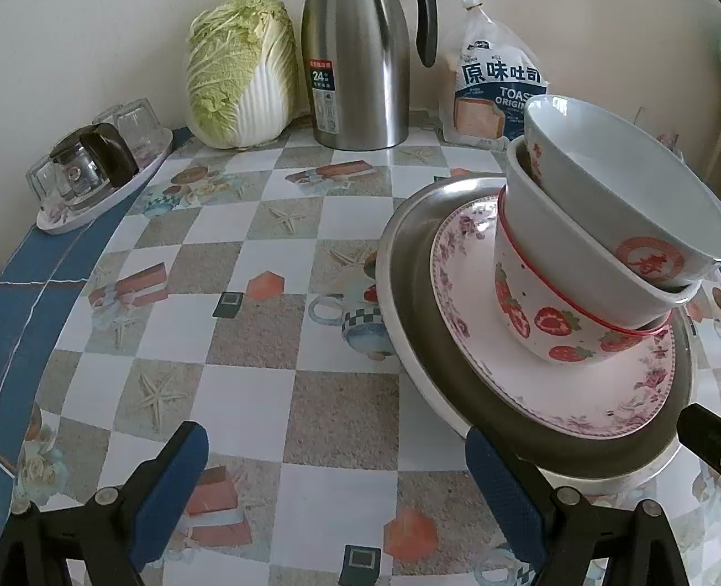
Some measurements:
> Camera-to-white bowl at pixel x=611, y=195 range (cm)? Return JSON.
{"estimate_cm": 8.1}
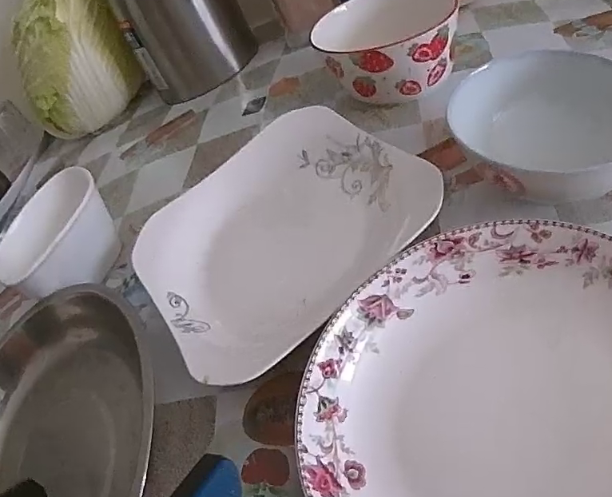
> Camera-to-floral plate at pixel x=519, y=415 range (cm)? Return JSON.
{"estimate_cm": 18.0}
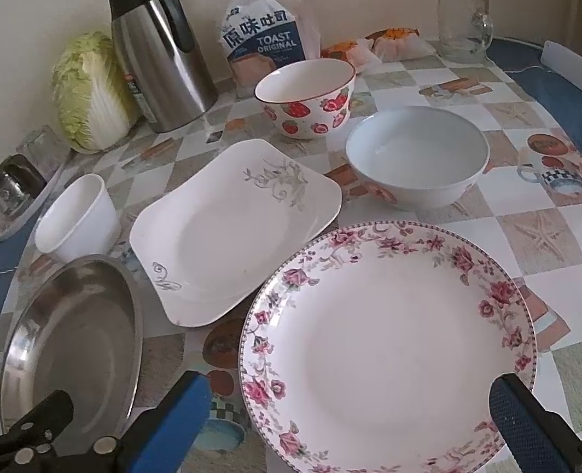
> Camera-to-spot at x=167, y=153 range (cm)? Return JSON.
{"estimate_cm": 44.6}
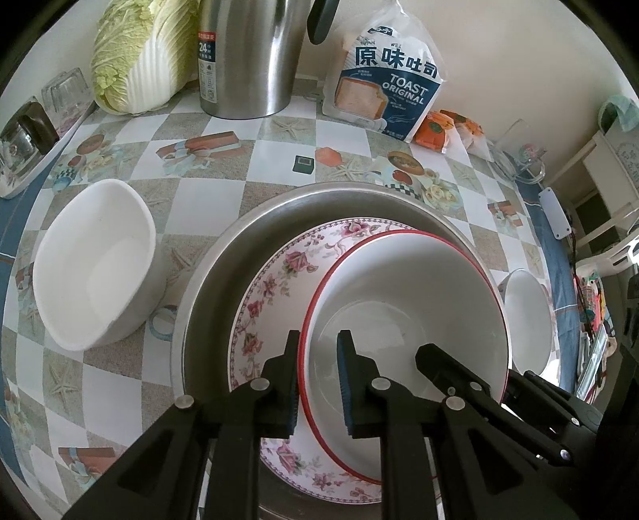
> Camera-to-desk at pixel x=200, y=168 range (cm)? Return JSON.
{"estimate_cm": 20.5}
